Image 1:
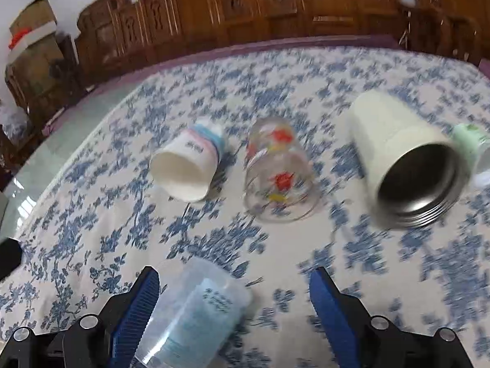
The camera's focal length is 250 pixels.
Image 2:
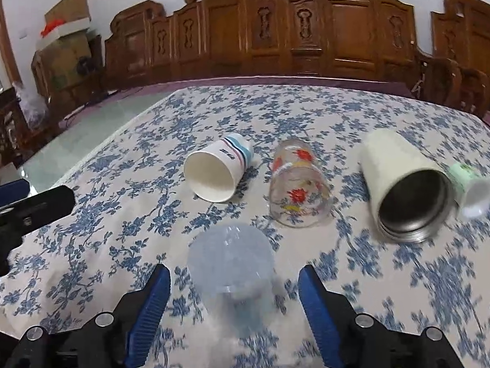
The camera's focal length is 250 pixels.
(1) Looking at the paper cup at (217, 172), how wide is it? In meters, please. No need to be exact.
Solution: 0.07 meters
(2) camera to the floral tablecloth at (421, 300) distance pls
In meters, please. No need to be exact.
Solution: 0.17 meters
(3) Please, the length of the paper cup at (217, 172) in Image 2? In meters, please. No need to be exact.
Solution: 0.10 meters
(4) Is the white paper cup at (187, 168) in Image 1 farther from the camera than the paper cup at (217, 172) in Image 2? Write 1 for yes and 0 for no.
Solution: 0
